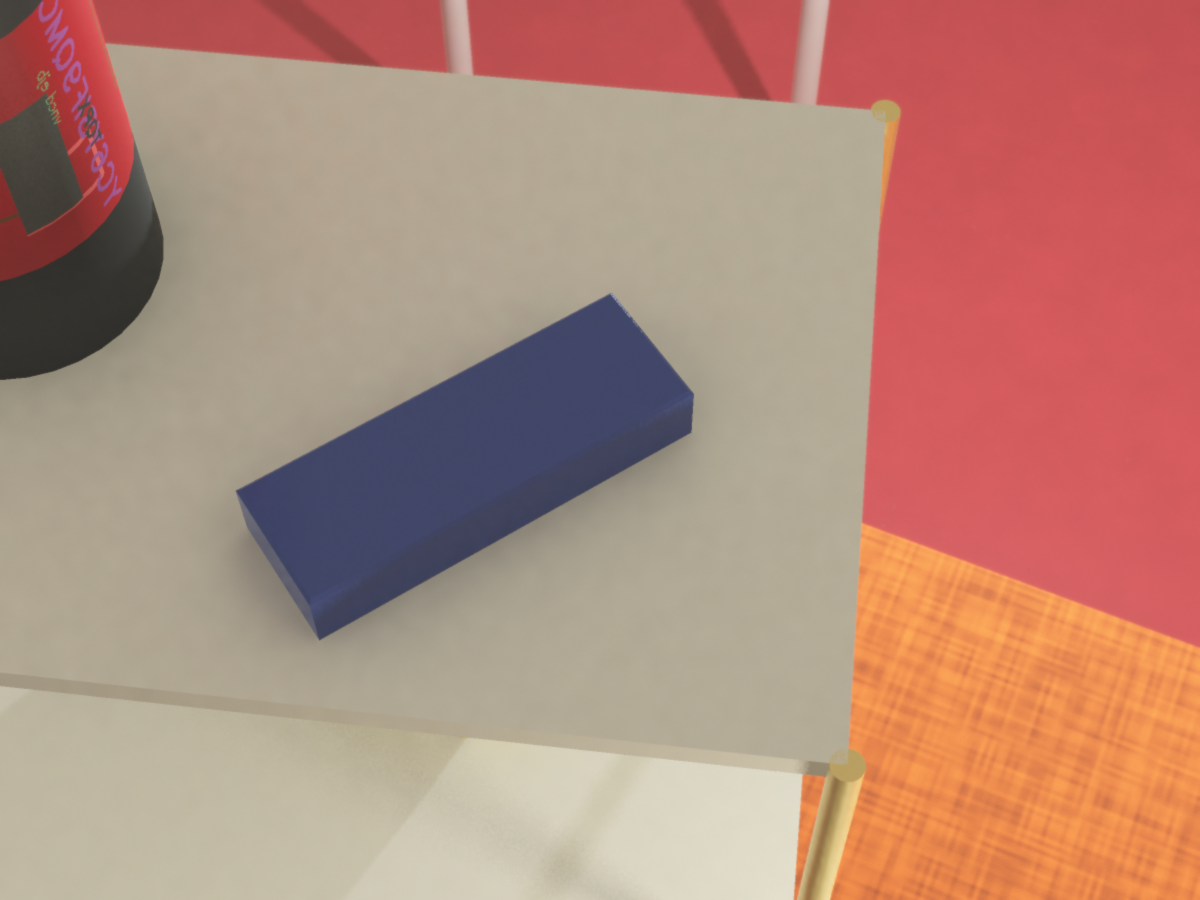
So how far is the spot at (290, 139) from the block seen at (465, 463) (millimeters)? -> 131mm
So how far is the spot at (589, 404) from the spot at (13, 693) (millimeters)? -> 287mm
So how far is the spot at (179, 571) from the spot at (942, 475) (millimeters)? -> 1648mm
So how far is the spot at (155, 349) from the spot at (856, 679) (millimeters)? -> 654mm
